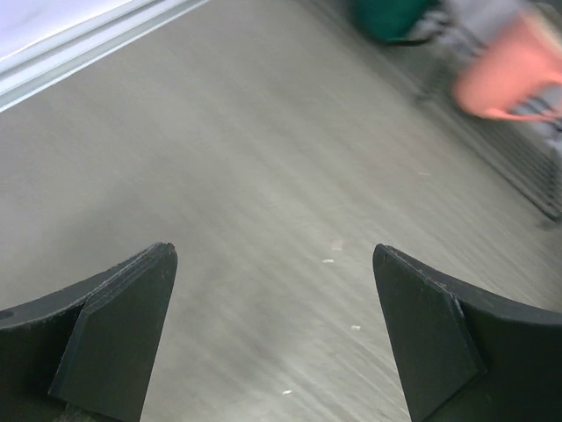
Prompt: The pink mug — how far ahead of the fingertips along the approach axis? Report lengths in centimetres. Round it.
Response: Around 24 cm forward.

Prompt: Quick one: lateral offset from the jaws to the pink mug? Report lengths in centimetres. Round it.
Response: 24 cm to the right or so.

